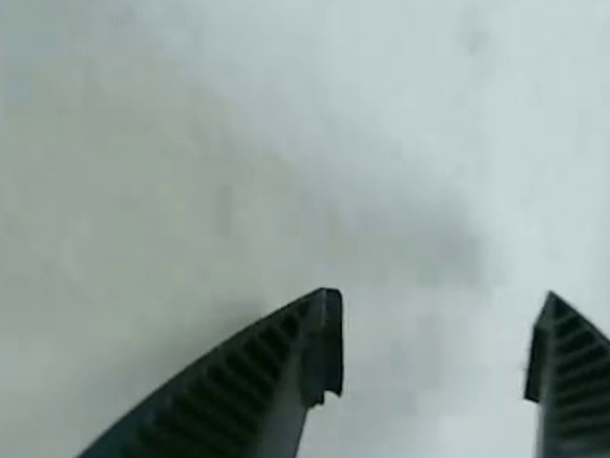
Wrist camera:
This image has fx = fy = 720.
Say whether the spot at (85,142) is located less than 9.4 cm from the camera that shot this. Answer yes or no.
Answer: No.
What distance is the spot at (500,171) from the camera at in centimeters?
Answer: 13.3 cm.
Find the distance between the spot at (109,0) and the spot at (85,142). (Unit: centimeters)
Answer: 2.6 cm.
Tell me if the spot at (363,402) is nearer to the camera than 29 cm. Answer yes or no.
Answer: Yes.
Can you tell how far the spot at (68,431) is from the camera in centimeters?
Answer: 13.9 cm.
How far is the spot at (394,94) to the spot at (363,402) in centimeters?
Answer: 5.8 cm.
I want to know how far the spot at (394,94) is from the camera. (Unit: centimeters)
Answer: 13.3 cm.
